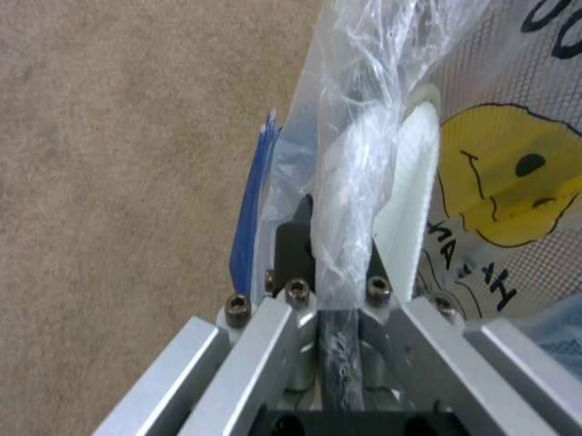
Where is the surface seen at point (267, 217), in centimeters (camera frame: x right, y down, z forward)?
(-1.3, -0.2, 15.9)

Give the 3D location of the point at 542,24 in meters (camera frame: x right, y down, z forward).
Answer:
(0.132, -0.078, 0.157)

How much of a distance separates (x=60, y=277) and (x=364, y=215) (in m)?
0.390

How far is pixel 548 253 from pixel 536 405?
168mm

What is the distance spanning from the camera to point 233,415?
2.42 inches

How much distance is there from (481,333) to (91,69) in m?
0.515

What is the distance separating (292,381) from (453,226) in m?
0.203

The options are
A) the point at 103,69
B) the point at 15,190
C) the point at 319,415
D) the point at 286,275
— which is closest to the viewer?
the point at 319,415

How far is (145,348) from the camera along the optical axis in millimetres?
351

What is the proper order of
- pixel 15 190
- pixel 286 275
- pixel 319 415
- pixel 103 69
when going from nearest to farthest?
pixel 319 415
pixel 286 275
pixel 15 190
pixel 103 69

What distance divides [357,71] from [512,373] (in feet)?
0.260

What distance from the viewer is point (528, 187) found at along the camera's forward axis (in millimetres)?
197

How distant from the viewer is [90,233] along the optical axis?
0.366 m

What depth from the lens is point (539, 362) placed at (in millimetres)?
71

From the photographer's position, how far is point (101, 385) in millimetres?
331

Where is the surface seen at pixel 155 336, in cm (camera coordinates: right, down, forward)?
(-16.5, 10.4, 35.6)

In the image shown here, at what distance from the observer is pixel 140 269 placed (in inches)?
14.59

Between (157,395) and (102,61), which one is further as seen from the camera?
(102,61)

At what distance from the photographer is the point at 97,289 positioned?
0.353m

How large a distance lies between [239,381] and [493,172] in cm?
21.6

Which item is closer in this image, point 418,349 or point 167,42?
point 418,349

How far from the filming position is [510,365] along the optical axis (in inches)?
2.86
